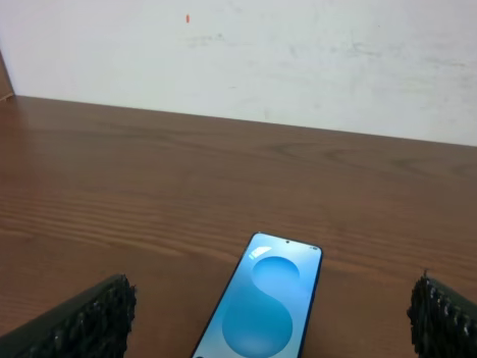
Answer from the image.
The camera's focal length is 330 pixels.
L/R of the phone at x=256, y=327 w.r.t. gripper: Left
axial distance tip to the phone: 4.3 inches
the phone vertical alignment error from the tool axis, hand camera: 5.8 inches down
